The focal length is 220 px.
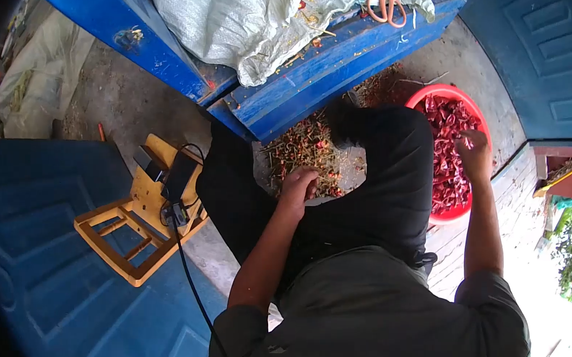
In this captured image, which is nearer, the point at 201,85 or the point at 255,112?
the point at 201,85

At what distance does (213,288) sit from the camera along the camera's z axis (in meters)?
0.980

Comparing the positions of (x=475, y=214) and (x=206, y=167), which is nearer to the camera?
(x=475, y=214)

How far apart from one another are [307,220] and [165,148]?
0.499m

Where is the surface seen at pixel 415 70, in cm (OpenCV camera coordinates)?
(67.4, -58.2, 92.8)

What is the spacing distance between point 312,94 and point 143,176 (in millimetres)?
611

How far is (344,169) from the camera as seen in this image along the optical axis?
0.966 metres

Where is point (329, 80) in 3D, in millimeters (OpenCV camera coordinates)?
(107, -251, 521)

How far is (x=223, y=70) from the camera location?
365mm

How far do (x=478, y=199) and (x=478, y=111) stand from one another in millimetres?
824

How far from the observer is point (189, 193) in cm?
65.3

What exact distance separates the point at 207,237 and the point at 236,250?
1.990 feet

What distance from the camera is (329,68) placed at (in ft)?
1.511

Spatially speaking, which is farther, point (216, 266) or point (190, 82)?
point (216, 266)

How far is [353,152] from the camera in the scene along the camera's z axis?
0.956 meters

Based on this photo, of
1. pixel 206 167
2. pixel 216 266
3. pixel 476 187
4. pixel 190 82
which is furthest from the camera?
pixel 216 266

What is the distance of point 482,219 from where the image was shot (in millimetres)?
306

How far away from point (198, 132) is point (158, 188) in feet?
1.450

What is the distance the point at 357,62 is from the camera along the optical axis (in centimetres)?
50.8

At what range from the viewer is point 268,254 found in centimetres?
44.1

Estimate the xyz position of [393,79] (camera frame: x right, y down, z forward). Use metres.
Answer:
(0.516, -0.494, 0.919)

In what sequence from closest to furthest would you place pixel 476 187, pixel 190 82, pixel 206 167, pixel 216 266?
pixel 190 82 < pixel 476 187 < pixel 206 167 < pixel 216 266

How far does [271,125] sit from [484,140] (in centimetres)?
52.8
